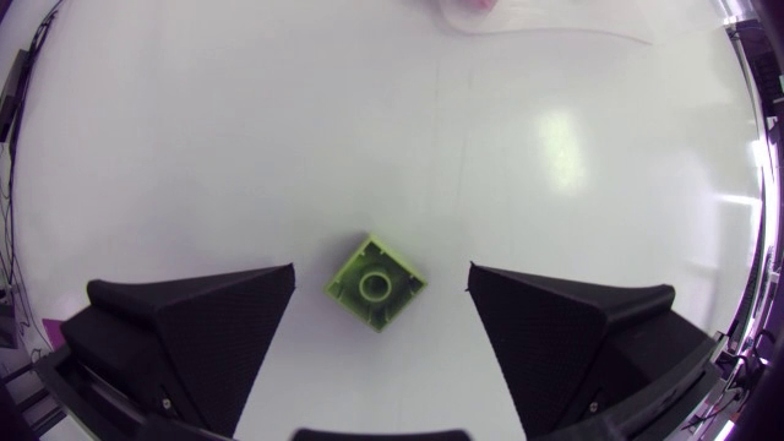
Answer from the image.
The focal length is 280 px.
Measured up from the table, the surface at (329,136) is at 0.0 inches.
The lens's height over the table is 5.2 inches.
